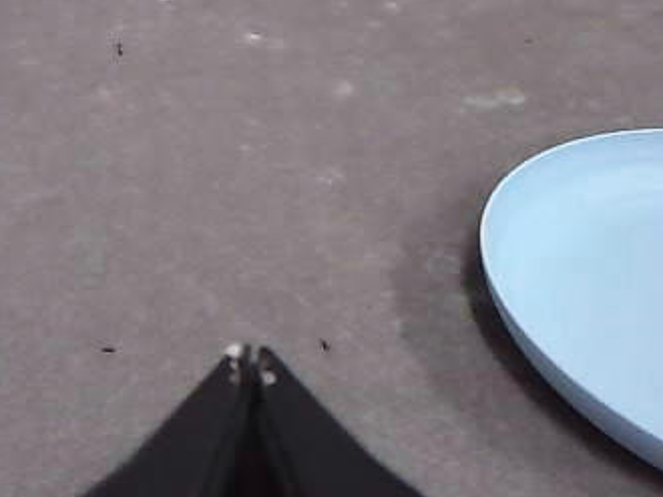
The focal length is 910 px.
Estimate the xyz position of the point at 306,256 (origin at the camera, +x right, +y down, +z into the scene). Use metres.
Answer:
(-0.010, 0.003, 0.349)

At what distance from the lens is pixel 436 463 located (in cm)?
27.3

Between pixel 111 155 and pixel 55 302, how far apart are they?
0.10 meters

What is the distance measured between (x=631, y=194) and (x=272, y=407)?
30.2 centimetres

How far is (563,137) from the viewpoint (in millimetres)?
438

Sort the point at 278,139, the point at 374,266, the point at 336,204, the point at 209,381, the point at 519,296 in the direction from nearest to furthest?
the point at 209,381
the point at 519,296
the point at 374,266
the point at 336,204
the point at 278,139

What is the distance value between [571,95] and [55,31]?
0.29m

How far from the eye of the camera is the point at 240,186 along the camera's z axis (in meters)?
0.39

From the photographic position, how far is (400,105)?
1.490 ft

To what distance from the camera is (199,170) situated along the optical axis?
0.40 meters

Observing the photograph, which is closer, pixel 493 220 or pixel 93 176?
pixel 493 220

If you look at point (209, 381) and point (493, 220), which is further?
point (493, 220)

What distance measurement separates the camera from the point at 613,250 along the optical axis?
355mm

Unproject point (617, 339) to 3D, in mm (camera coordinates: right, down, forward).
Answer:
(94, 30, 316)

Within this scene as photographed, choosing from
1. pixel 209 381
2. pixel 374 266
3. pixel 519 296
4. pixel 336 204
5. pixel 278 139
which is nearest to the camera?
pixel 209 381

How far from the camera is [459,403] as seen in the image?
0.959ft

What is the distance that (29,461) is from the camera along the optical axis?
0.26 meters

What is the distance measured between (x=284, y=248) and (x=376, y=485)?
26.1 cm

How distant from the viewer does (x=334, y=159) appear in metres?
0.41

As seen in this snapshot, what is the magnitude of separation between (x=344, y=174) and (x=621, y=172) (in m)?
0.11

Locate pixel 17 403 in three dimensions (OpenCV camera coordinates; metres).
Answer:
(-0.097, 0.048, 0.278)

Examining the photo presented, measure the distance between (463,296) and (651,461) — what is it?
0.09m

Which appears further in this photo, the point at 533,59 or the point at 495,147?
the point at 533,59
